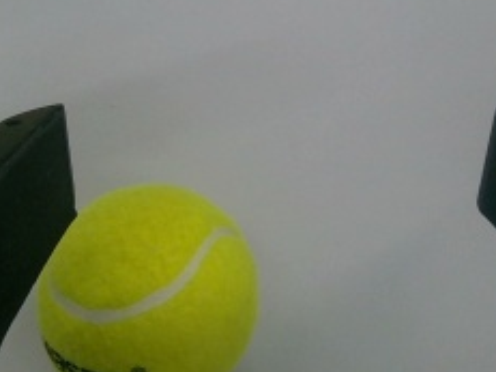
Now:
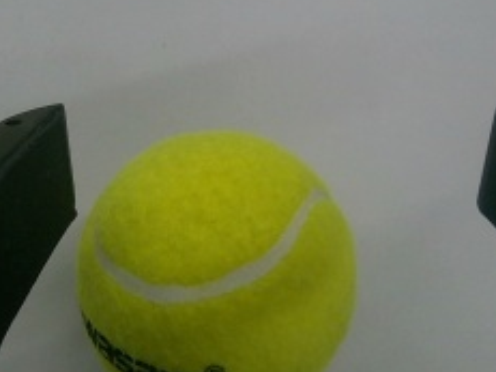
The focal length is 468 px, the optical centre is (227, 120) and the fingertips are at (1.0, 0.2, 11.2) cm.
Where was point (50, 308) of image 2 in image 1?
[17, 333]
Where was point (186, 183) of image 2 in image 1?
[115, 231]
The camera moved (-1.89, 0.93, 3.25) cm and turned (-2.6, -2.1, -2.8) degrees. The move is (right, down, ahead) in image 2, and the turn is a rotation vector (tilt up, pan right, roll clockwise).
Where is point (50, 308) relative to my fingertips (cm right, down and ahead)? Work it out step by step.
Match in image 1: (17, 333)
Lens distortion: small, but the parallax is too slight for a reliable depth
Depth by eye ≈ 13.6 cm
Right of the camera = (x - centre x) · depth / focal length = (50 - 227) · 13.6 / 468 = -5.1 cm
Down from the camera = (y - centre y) · depth / focal length = (308 - 120) · 13.6 / 468 = 5.5 cm
From the fingertips = (right, down, depth) - fingertips = (-5.1, 5.5, 13.6) - (1.0, 0.2, 11.2) = (-6.1, 5.3, 2.4) cm
Would the fingertips close on that exact spot? no
